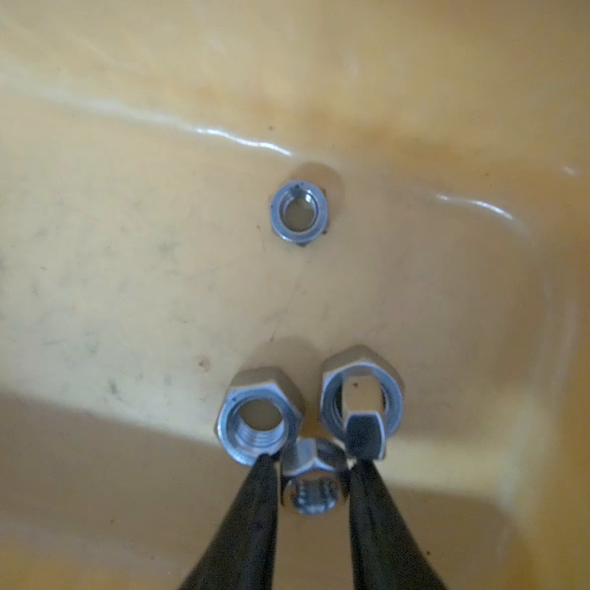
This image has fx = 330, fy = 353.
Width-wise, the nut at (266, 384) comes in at 2.3 centimetres.
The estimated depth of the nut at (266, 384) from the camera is 9.5 centimetres.
